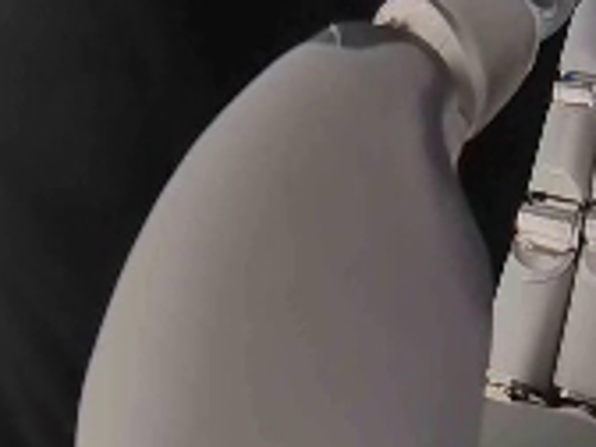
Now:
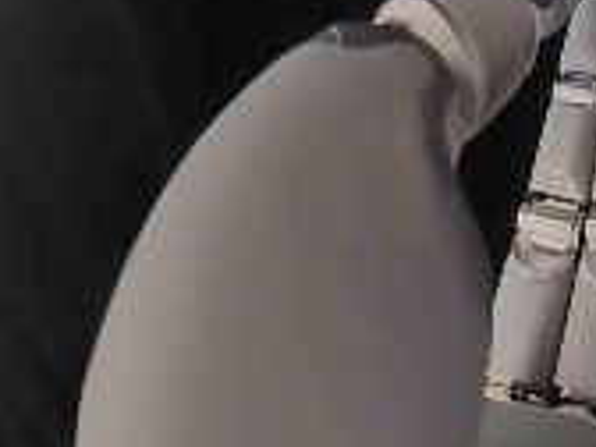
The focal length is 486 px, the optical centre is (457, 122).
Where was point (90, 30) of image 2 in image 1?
[93, 15]
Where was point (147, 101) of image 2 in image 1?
[153, 80]
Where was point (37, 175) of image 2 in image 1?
[44, 164]
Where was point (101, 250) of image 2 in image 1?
[111, 233]
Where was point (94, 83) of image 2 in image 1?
[99, 67]
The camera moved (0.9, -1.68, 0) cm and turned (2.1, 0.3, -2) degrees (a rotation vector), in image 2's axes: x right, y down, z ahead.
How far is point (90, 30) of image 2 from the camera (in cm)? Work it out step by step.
In image 1: (93, 15)
Lens distortion: too large to triangulate
Estimated depth: about 71.1 cm
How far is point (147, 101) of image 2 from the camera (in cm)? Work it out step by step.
In image 1: (153, 80)
Lens distortion: too large to triangulate
Estimated depth: about 65.7 cm
